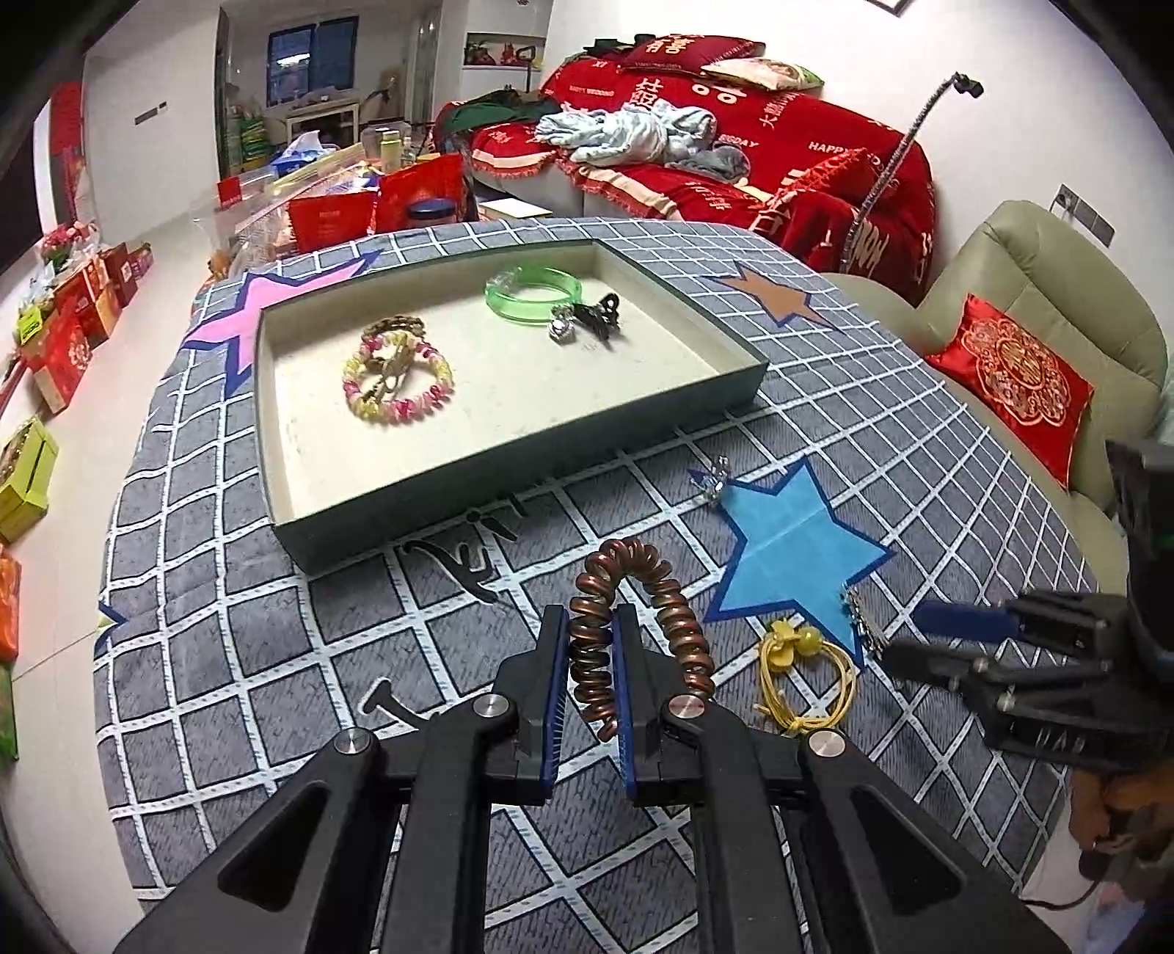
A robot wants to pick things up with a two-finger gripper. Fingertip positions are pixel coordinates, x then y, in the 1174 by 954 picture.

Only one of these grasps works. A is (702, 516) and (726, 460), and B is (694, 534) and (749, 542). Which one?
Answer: A

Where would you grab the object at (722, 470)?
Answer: [[689, 473], [738, 498]]

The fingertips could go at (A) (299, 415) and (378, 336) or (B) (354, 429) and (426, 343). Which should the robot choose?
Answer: B

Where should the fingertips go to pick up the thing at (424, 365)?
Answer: [[327, 398], [466, 367]]

